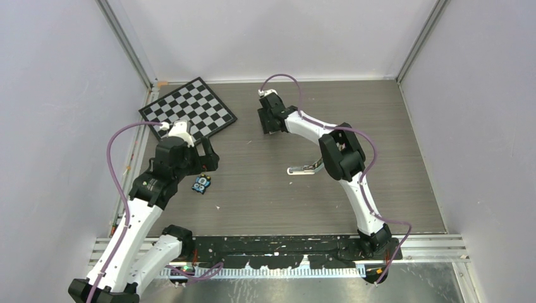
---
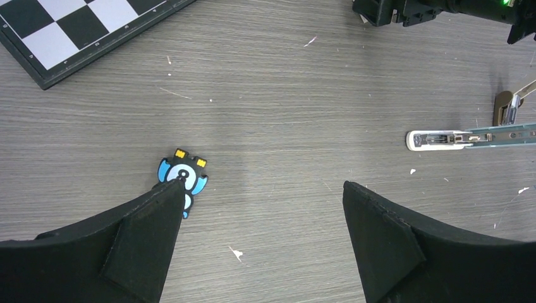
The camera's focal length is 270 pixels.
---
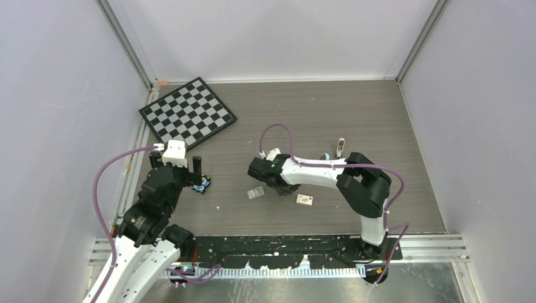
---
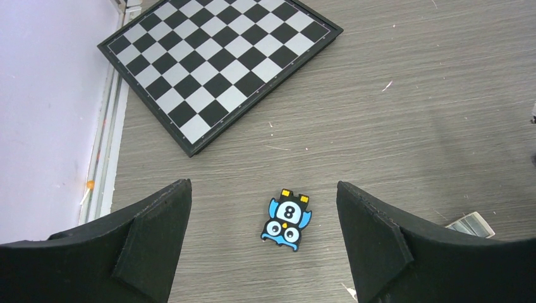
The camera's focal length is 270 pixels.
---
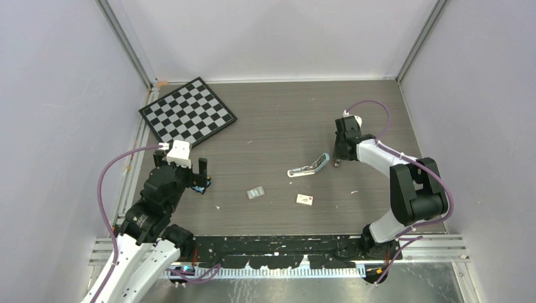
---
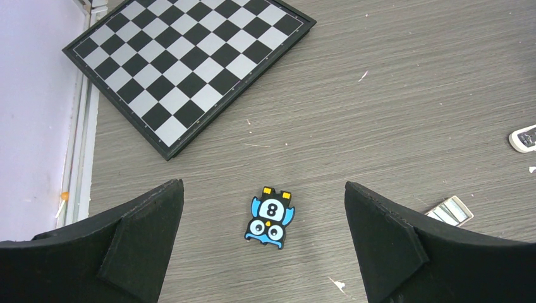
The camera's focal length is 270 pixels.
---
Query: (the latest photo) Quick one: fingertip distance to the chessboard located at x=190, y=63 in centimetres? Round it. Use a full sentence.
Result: Measured at the fingertips, my distance to the chessboard located at x=190, y=63 is 34 centimetres.
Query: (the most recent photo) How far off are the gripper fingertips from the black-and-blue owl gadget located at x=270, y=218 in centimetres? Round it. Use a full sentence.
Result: The gap from the gripper tips to the black-and-blue owl gadget located at x=270, y=218 is around 19 centimetres.
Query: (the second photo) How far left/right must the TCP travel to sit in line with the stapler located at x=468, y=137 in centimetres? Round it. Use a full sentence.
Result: In the left-right direction, the stapler located at x=468, y=137 is displaced from the claw by 30 centimetres to the right.
